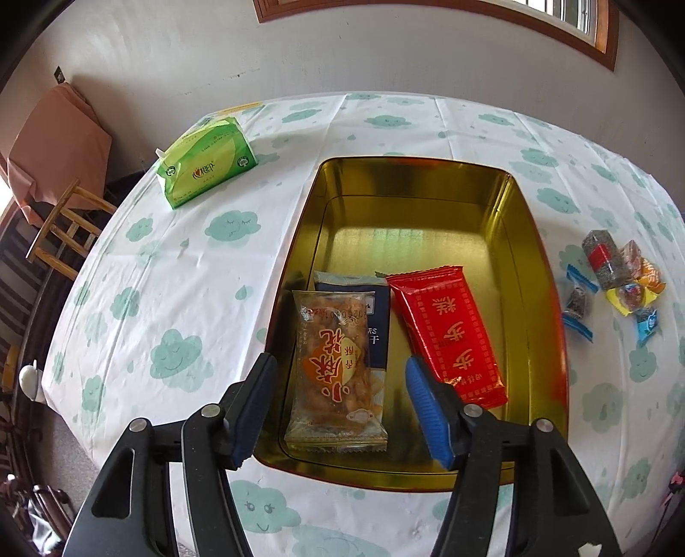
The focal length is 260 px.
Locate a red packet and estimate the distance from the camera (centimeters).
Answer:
[448, 332], 16.0 centimeters

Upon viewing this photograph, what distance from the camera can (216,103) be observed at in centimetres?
101.9

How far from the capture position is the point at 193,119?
1107mm

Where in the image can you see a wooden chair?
(53, 217)

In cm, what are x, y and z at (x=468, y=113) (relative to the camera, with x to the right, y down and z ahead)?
(21.9, -30.6, 33.9)

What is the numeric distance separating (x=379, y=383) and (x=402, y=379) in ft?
0.080

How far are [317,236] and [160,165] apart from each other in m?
0.266

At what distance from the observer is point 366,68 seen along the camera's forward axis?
0.792 meters

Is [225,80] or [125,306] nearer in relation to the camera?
[125,306]

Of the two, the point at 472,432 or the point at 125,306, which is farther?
the point at 125,306

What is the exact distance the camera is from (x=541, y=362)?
134mm

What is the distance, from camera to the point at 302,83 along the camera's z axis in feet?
2.958

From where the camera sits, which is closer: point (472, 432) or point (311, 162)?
point (472, 432)

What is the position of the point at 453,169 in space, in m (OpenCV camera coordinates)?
(0.099, -0.107, 0.199)

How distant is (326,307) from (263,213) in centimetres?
15.7

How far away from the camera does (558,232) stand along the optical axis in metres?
0.204

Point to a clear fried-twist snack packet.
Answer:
[335, 370]

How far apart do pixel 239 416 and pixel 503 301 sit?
7.85 inches

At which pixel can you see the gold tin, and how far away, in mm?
[519,239], 179 mm

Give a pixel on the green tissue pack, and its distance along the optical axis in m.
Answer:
[205, 165], 0.274 m

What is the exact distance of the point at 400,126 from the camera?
0.322m

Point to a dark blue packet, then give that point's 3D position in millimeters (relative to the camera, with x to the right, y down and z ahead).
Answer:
(377, 312), at (24, 14, 174)

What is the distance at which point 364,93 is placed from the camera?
1.333 ft
